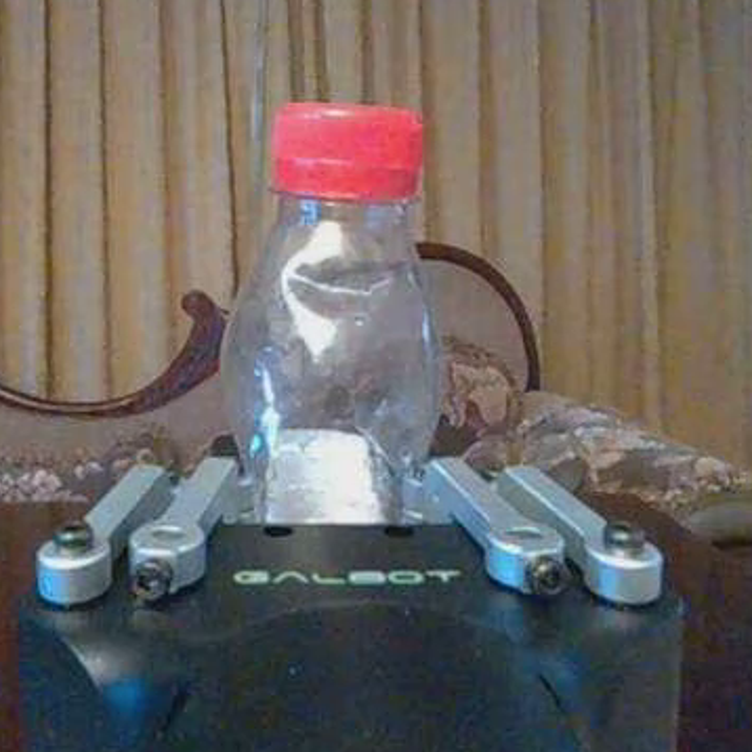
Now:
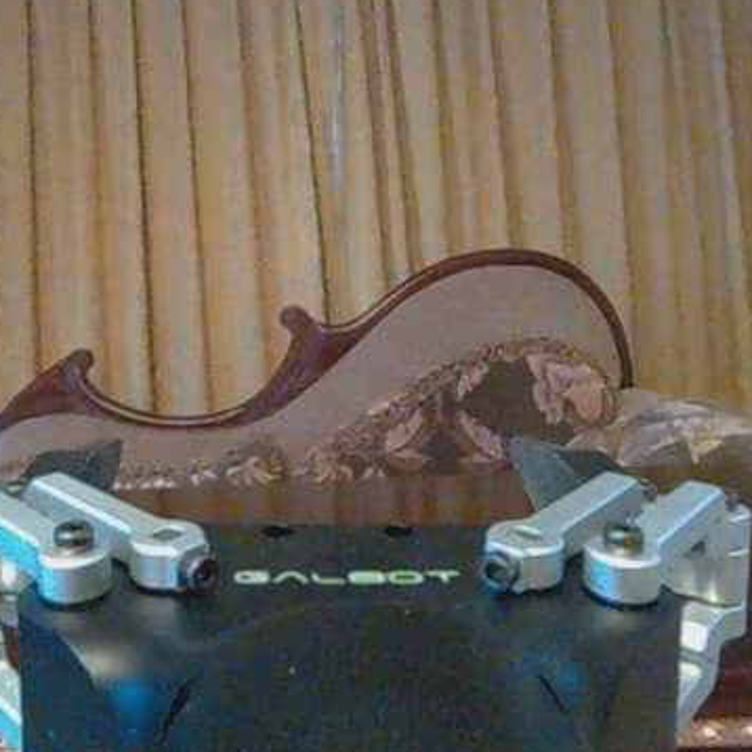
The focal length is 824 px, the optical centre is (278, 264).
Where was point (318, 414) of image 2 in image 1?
[216, 407]
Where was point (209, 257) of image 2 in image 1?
[114, 234]
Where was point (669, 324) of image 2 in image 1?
[579, 326]
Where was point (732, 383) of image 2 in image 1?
[635, 390]
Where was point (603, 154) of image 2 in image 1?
[525, 150]
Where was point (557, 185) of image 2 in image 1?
[477, 180]
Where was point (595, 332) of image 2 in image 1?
[504, 333]
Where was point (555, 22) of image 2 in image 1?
[485, 12]
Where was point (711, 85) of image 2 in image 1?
[634, 87]
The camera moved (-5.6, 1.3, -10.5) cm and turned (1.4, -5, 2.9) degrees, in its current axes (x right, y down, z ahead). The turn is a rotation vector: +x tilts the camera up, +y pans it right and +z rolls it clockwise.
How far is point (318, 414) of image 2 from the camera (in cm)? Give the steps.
In image 1: (216, 407)
Lens distortion: small
Corrected for the turn = (216, 407) rotated by (-1.4, 5, -2.9) degrees = (296, 429)
Parallax in x = 296 − 318 = -22 px
Pixels from centre = 296 − 278 = 18 px
Depth = (focal length × move right − pixels from centre × move ahead) / parallax = (824 × (-5.6) − 18 × (-10.5)) / (-22) = (-4614.4 − (-189)) / (-22) = -4425.4 / (-22) = 201.2 cm
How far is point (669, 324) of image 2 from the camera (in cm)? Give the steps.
In image 1: (579, 326)
Lens distortion: small
Corrected for the turn = (579, 326) rotated by (-1.4, 5, -2.9) degrees = (668, 331)
Parallax in y = 331 − 324 = 7 px, too small to triangulate
Depth by eye ≈ 254.6 cm
